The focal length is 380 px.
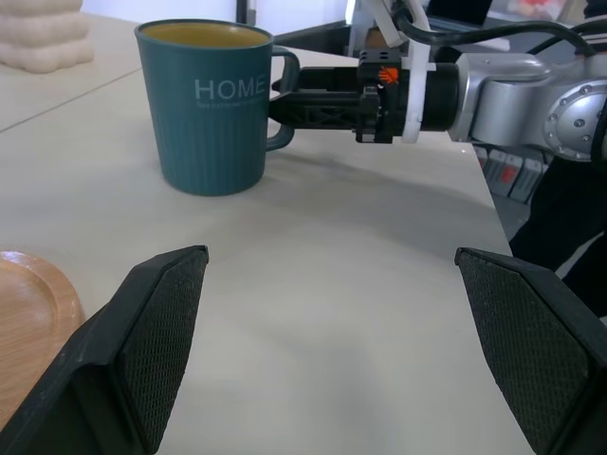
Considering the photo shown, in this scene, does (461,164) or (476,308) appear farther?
(461,164)

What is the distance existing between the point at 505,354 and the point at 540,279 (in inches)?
0.73

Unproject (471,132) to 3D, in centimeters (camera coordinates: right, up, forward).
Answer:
(11.6, 6.7, 25.8)

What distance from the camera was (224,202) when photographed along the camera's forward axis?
25.3 centimetres

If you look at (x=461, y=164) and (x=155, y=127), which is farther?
(x=461, y=164)

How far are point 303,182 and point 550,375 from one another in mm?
229

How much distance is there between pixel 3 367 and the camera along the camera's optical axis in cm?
14.5

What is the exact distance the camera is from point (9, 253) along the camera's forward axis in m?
0.177

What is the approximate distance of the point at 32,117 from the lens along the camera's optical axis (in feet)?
1.103

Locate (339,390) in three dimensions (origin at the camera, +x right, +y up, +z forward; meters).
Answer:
(0.015, -0.067, 0.155)

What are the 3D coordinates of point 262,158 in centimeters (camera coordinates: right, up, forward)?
(-2.9, 5.0, 26.7)

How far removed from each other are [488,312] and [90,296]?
175 mm

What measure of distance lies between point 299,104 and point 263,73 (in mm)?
43

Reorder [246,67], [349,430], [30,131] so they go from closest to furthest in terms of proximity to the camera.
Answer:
[349,430]
[246,67]
[30,131]

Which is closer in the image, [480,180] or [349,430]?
[349,430]

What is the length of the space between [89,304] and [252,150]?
132mm

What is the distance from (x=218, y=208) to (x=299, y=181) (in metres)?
0.067

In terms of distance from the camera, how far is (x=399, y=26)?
225 millimetres

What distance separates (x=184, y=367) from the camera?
0.281 feet

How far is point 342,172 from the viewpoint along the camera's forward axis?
0.298 m

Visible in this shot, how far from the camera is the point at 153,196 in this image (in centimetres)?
25.1

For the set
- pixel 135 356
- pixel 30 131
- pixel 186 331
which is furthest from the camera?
pixel 30 131

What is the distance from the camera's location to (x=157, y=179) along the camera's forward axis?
0.877 ft
